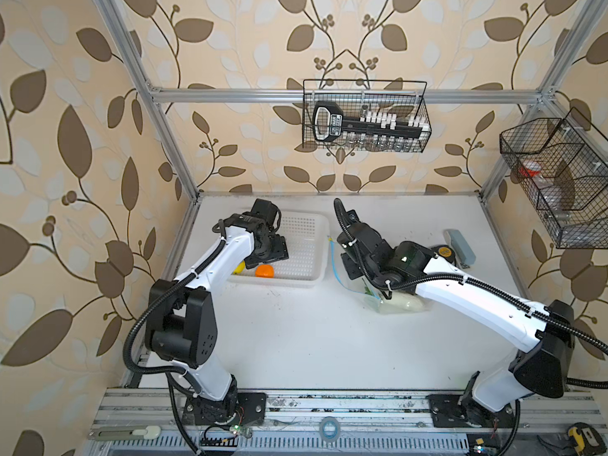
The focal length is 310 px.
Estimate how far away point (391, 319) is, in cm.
91.6
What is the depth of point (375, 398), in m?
0.785
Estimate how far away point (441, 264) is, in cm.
51.1
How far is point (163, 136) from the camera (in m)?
1.027
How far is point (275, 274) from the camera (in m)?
1.004
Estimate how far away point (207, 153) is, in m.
1.119
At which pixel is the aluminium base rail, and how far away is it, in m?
(379, 420), 0.745 m
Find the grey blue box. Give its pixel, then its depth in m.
(464, 250), 0.989 m
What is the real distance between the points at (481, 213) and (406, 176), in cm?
32.1
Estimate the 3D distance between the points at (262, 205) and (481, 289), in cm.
48.8
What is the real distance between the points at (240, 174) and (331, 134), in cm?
47.3
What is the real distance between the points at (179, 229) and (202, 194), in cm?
18.3
